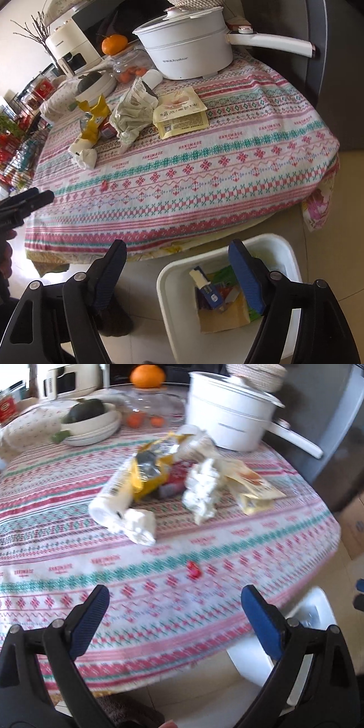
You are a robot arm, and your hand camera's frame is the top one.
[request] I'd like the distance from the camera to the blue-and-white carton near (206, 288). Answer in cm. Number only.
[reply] 26.8
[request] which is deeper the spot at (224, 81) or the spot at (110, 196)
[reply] spot at (224, 81)
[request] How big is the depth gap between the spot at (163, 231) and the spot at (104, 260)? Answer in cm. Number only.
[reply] 16.0
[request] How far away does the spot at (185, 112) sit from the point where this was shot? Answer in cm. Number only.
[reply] 27.6
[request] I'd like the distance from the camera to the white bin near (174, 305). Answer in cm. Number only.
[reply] 24.9
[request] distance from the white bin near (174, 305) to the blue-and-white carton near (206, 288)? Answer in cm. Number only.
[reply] 6.7
